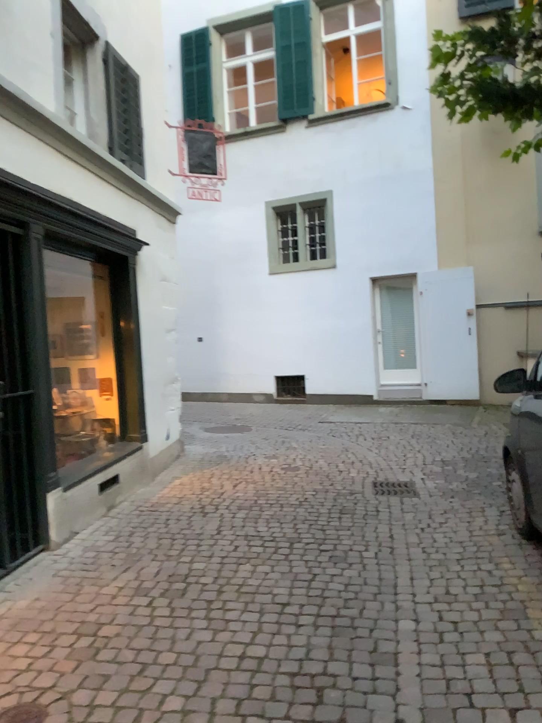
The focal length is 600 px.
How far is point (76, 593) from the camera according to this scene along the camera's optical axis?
3271mm

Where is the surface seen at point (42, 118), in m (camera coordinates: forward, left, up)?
(4.26, 1.62, 1.67)

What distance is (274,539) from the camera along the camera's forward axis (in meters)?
4.06

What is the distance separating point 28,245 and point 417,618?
3296 millimetres

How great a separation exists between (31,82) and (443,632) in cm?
424

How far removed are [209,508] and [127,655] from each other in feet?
7.05

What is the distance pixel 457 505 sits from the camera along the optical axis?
4594 mm

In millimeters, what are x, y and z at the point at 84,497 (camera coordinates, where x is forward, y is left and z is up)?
(4504, 1393, -1080)

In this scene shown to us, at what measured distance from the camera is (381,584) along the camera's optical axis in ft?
10.8

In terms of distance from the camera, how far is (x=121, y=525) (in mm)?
4391

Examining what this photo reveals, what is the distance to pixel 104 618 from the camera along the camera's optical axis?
9.76ft

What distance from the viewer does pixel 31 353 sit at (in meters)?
4.06

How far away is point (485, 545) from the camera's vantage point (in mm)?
3750

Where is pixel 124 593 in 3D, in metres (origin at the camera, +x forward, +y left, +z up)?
(3.26, 0.79, -1.30)

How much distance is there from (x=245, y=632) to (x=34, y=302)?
8.41ft

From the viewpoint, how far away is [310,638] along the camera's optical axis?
8.95ft

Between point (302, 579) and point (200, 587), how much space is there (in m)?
0.57
